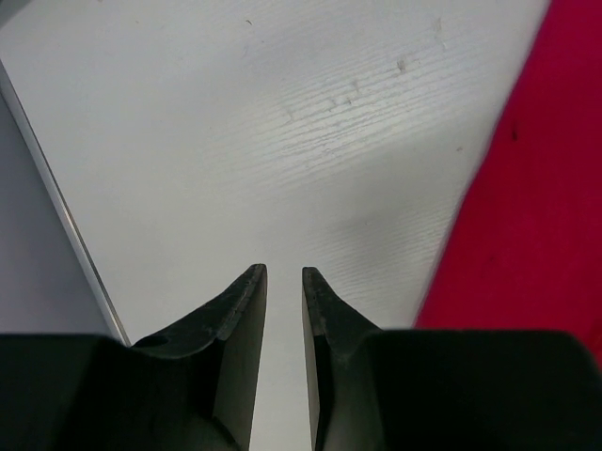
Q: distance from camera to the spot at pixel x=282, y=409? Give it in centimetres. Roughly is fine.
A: 30
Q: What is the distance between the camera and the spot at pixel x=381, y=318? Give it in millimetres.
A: 263
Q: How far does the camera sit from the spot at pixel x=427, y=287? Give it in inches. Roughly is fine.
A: 10
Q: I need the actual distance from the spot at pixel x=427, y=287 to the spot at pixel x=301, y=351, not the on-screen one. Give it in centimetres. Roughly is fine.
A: 11
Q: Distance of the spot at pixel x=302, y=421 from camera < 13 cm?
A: no
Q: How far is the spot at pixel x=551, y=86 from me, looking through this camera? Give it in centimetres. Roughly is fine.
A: 21
